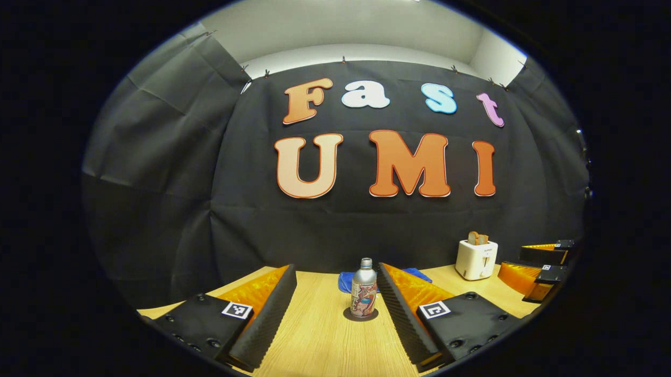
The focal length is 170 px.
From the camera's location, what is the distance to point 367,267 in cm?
37.8

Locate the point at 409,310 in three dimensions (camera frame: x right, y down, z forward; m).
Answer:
(0.042, 0.078, 0.066)

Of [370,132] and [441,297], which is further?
[370,132]

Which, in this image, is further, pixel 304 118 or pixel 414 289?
pixel 304 118

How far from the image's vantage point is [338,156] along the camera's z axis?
74.3cm

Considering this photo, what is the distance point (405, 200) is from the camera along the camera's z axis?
68.0cm

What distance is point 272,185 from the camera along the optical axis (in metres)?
0.772

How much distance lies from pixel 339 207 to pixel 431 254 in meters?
0.502

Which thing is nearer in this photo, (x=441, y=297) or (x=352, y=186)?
(x=441, y=297)

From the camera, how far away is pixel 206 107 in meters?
0.692

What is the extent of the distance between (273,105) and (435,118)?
2.995ft

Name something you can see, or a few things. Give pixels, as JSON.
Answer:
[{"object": "water bottle", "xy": [363, 288]}]

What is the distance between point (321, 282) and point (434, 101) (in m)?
1.168

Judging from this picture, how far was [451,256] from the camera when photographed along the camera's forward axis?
24.97 inches

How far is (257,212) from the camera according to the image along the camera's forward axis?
762 millimetres

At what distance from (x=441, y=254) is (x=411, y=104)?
87.6cm

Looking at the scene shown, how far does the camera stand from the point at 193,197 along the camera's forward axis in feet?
2.154

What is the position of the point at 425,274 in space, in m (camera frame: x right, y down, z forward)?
(0.406, 0.438, 0.600)
